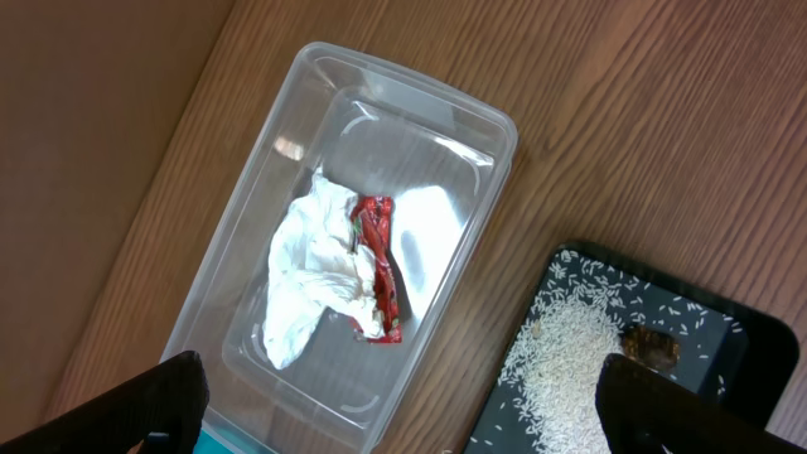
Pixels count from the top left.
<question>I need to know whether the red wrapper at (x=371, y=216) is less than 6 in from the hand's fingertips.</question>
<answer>No</answer>
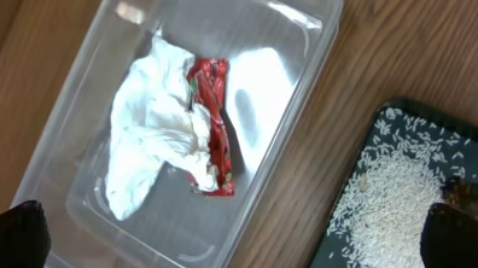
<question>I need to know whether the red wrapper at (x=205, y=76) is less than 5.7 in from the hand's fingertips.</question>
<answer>No</answer>
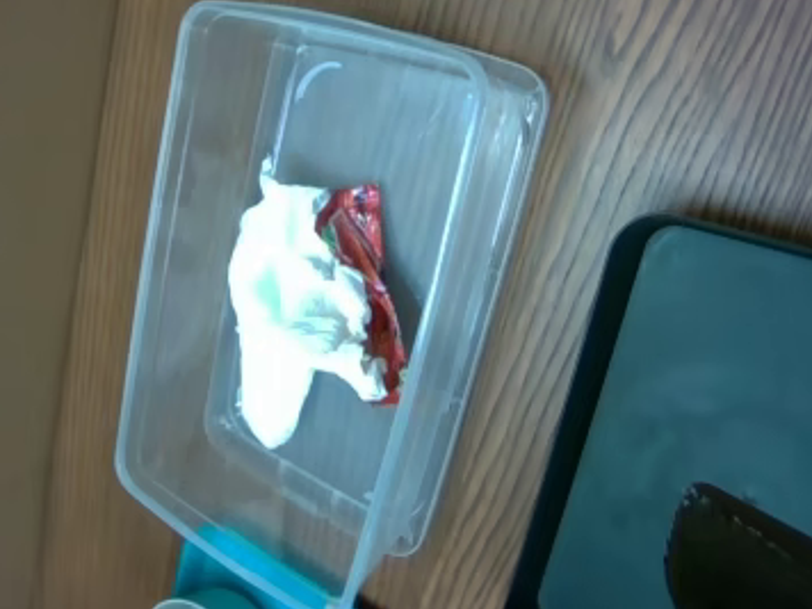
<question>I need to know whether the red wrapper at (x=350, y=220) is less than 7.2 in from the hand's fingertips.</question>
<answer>No</answer>
